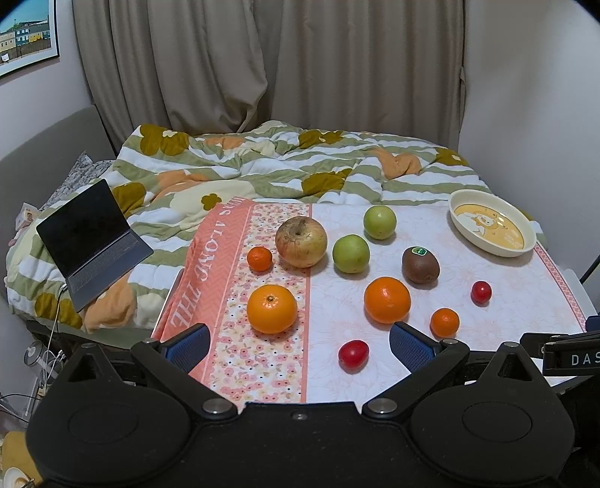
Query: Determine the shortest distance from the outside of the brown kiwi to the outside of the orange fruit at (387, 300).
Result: About 4.6 centimetres.
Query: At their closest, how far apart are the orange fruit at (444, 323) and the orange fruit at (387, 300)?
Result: About 3.1 centimetres.
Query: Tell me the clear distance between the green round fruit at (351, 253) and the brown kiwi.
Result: About 4.9 centimetres.
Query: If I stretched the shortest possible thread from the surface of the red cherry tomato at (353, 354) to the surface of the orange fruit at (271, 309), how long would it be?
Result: About 6.1 centimetres.
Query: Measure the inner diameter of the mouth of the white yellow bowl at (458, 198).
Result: About 19.1 centimetres.
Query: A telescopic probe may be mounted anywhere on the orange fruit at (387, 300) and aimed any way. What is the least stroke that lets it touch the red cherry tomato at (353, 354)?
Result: About 3.6 centimetres.
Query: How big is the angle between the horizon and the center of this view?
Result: About 41 degrees.
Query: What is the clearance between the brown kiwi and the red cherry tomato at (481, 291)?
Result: About 5.7 centimetres.
